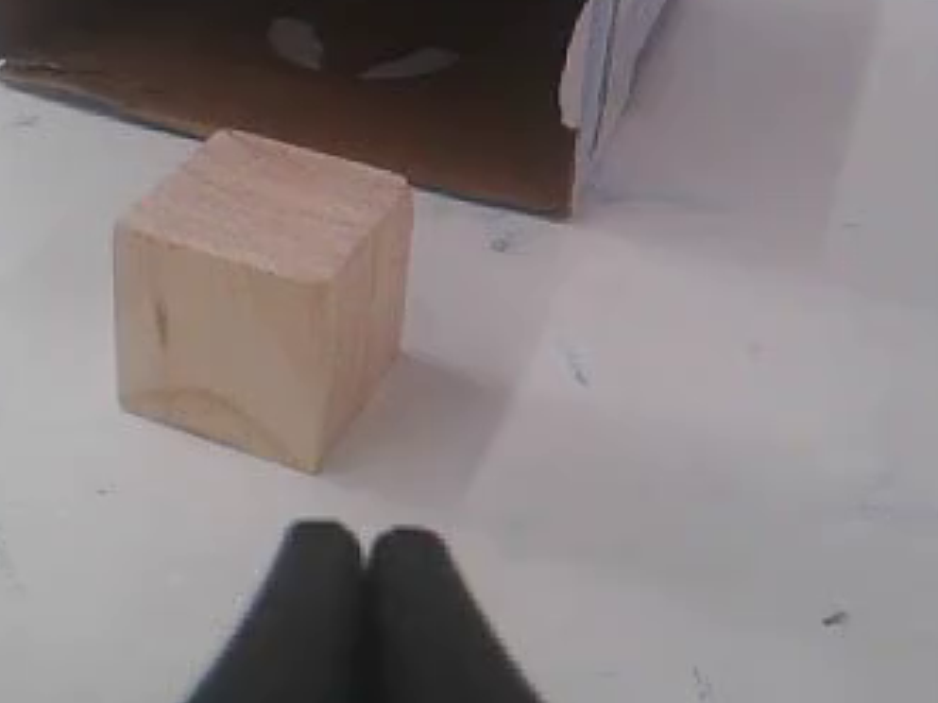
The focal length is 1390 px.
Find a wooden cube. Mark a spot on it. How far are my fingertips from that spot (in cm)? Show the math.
Where the fingertips would meet: at (358, 632), depth: about 12.0 cm
Wooden cube: at (264, 262), depth: about 33.7 cm
Forward = object depth - fingertip depth = 33.7 - 12.0 = 21.7 cm
Right of the fingertips: about -2.4 cm
Down from the fingertips: about -3.2 cm
Straight-line distance = sqrt(forward^2 + right^2 + down^2) = sqrt(21.7^2 + (-2.4)^2 + (-3.2)^2) = 22.1 cm
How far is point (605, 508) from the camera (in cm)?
35.8
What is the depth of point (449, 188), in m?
0.480
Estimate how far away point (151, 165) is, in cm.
48.7
